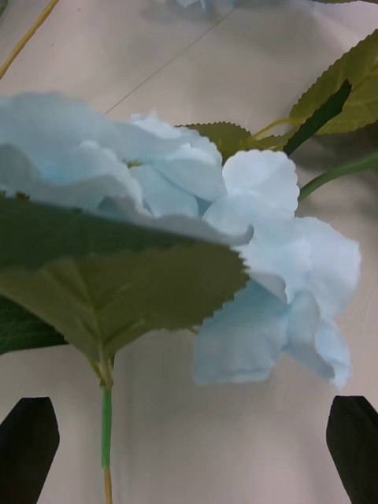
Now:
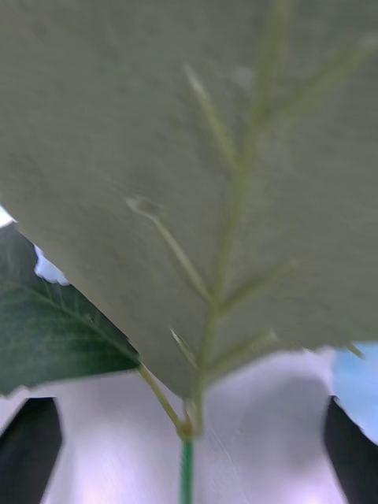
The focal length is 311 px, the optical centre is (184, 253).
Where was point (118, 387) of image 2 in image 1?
[74, 357]
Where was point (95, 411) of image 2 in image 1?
[59, 373]
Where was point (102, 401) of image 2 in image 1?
[63, 366]
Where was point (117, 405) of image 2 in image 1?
[73, 369]
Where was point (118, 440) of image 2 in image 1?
[74, 393]
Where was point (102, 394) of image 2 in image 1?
[63, 362]
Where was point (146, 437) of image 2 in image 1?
[93, 391]
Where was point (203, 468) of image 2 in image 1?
[130, 411]
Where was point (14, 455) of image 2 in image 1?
out of view
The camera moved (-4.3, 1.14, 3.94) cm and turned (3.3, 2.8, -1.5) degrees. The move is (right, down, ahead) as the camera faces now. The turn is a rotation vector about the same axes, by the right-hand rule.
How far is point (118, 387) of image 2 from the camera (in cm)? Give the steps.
Same point in image 1: (74, 357)
Lens distortion: small
Corrected for the turn = (74, 357) rotated by (-3.3, -2.8, 1.5) degrees = (51, 376)
Disparity in x = 51 - 118 = -67 px
Pixels from centre = 51 - 184 = -133 px
Depth = (focal length * move right - pixels from centre * move ahead) / disparity = (311 * (-4.3) - (-133) * 3.94) / (-67) = (-1337.3 - (-524.02)) / (-67) = -813.28 / (-67) = 12.1 cm
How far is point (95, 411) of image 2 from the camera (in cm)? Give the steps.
Same point in image 1: (59, 373)
Lens distortion: small
Corrected for the turn = (59, 373) rotated by (-3.3, -2.8, 1.5) degrees = (34, 393)
Disparity in x = 34 - 95 = -61 px
Pixels from centre = 34 - 184 = -150 px
Depth = (focal length * move right - pixels from centre * move ahead) / disparity = (311 * (-4.3) - (-150) * 3.94) / (-61) = (-1337.3 - (-591)) / (-61) = -746.3 / (-61) = 12.2 cm
